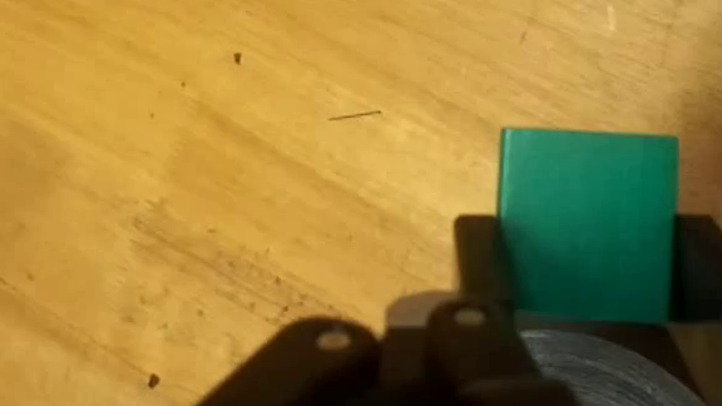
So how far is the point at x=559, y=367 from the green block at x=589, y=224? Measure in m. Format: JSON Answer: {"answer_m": 0.136}
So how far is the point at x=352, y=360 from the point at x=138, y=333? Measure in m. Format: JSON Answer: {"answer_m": 0.312}
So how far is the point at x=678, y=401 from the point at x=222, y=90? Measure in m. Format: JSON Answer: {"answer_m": 0.215}
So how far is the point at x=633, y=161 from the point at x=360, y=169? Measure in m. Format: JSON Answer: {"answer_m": 0.205}
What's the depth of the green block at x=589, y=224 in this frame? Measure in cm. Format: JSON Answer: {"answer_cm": 16.4}
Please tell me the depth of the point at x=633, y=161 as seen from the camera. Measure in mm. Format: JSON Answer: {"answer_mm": 163}
